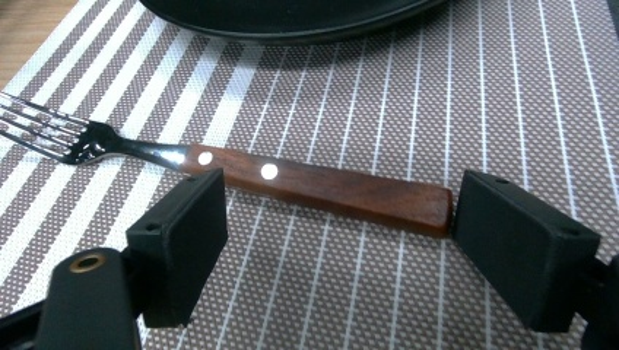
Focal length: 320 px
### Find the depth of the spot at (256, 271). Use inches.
The depth is 4.2 inches.

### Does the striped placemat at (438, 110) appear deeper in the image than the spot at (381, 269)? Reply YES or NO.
YES

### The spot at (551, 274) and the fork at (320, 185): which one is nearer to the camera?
The spot at (551, 274) is nearer the lens.

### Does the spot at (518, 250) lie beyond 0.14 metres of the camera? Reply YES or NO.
NO

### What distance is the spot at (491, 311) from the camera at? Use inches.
The spot at (491, 311) sits about 3.6 inches away.

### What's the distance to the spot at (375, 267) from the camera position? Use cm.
Maybe 10.1 centimetres.

